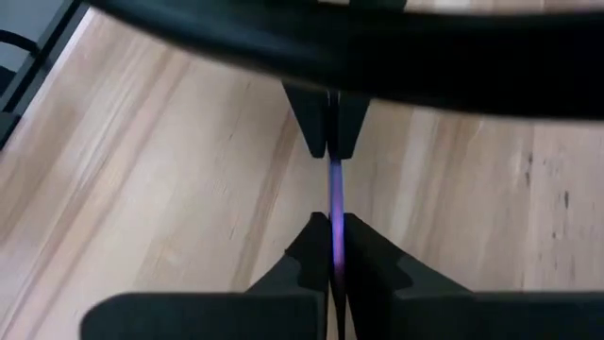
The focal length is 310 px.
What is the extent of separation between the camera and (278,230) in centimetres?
10.5

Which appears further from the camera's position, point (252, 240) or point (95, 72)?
point (95, 72)

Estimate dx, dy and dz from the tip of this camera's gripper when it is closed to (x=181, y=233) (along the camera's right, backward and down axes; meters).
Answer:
(-0.054, -0.001, 0.004)

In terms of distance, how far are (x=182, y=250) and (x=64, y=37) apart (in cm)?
12.6

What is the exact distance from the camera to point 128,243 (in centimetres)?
11.2

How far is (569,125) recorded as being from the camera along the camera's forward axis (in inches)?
3.97

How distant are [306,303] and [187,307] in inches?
0.53

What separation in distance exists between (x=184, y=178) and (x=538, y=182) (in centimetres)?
12.2

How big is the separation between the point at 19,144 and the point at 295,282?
5.81 inches

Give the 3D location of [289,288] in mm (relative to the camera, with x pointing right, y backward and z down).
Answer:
(-3, -58, 22)

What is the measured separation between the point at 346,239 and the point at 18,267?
12.6 cm

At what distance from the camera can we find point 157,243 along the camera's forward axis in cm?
11.1

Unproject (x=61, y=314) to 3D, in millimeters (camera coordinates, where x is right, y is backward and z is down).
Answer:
(-86, -109, 51)

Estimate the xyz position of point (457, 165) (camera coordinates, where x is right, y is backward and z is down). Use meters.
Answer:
(0.052, -0.103, -0.002)

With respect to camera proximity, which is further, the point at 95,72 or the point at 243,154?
the point at 95,72

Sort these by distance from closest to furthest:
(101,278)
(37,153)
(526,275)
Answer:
(526,275)
(101,278)
(37,153)

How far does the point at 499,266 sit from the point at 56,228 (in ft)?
0.521

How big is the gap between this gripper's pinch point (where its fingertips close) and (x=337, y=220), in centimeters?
1.6

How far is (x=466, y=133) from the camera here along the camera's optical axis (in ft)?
0.345

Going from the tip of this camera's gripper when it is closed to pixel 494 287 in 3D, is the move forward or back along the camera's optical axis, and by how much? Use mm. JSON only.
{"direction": "back", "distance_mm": 19}

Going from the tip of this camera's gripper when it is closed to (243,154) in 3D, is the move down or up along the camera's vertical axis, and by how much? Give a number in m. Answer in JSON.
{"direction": "up", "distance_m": 0.025}

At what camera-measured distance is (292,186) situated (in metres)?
0.109

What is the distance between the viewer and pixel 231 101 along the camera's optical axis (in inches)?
4.86

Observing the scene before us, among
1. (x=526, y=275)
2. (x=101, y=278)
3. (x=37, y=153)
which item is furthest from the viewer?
(x=37, y=153)

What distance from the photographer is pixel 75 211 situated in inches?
4.71

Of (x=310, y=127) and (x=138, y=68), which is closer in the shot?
(x=310, y=127)

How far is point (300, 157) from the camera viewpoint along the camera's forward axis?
0.367 feet
